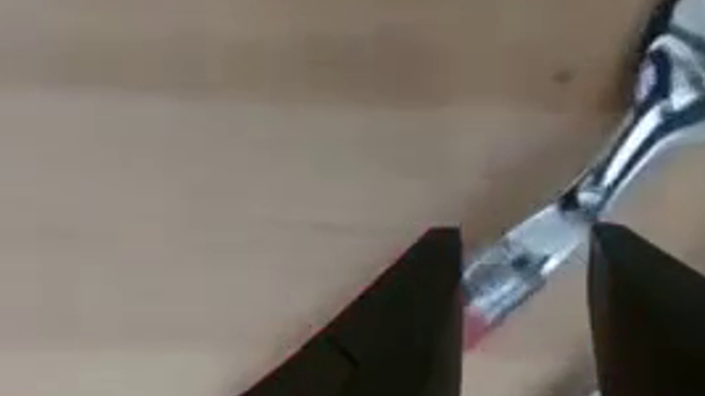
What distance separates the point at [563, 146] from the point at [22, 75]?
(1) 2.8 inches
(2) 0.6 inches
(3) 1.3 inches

(1) 2.8 inches

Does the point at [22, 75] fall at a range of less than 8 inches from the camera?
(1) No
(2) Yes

(2) Yes

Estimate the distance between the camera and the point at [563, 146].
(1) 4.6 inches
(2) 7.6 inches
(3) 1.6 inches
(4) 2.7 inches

(1) 4.6 inches

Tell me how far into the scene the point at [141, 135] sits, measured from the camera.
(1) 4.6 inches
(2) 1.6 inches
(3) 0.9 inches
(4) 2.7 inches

(1) 4.6 inches

